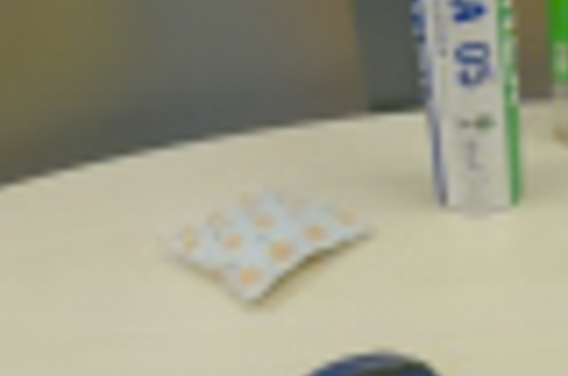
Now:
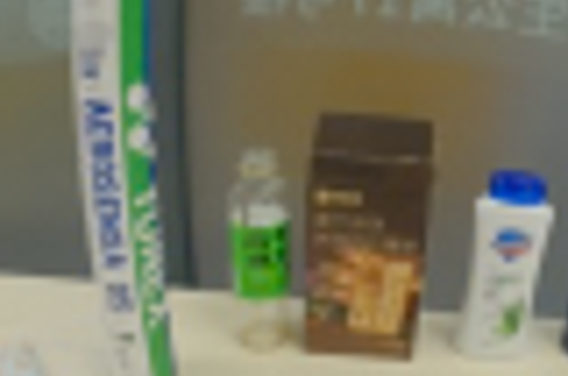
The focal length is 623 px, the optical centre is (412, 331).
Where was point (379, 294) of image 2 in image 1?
out of view
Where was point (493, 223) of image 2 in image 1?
out of view
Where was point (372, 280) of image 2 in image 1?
out of view
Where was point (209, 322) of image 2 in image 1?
hidden
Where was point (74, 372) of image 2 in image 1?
[368, 205]
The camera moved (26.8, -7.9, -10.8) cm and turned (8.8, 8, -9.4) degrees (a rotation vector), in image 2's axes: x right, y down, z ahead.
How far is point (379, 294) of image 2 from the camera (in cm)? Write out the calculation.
In image 1: out of view, so can't triangulate
Depth ≈ 62.4 cm
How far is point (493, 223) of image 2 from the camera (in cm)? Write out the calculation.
In image 1: out of view, so can't triangulate
Depth ≈ 59.9 cm
